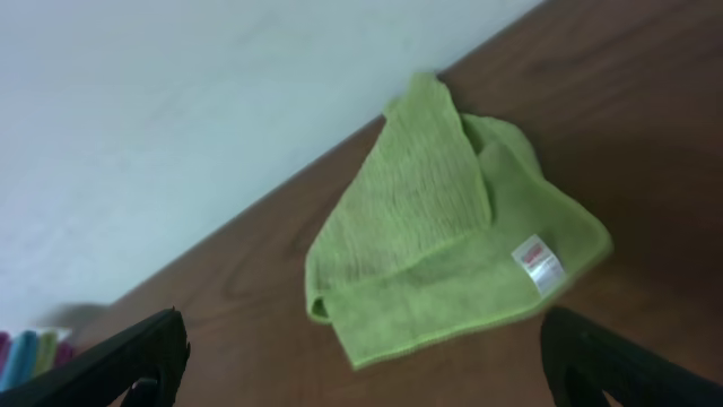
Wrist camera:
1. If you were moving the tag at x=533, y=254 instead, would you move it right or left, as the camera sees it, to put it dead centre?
left
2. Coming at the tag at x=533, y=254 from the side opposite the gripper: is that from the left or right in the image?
right
